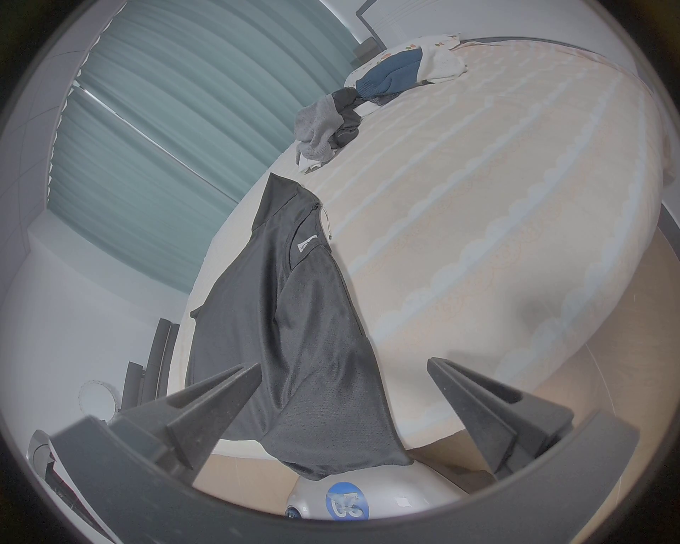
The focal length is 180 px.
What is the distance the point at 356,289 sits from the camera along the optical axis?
0.599ft

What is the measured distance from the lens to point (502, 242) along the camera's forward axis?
107 millimetres

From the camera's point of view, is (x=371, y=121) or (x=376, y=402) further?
(x=371, y=121)

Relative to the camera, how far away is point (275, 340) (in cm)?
22.0

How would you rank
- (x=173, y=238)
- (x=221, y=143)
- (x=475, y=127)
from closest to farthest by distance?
1. (x=475, y=127)
2. (x=221, y=143)
3. (x=173, y=238)

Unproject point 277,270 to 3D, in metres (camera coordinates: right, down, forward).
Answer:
(-0.103, -0.003, 0.297)

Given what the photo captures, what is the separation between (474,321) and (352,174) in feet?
0.95

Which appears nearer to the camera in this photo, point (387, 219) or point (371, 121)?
point (387, 219)

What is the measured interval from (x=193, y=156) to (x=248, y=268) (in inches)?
61.22

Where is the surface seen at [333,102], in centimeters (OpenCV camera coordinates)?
(-1.3, -44.0, 37.2)

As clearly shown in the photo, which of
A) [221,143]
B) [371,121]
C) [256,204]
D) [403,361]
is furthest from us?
[221,143]

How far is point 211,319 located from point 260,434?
36.9 cm

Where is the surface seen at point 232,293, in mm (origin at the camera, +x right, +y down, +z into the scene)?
(-252, 52, 394)

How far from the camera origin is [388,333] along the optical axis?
0.461 feet

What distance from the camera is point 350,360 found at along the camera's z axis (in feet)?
0.48

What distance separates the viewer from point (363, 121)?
421 mm

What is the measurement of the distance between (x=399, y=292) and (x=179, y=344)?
1045mm

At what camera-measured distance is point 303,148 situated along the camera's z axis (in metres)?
0.39

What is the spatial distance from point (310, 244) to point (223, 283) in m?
0.38

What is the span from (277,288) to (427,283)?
21.1cm

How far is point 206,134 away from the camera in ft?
3.38

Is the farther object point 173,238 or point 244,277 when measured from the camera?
point 173,238

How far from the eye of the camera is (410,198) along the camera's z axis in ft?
0.62
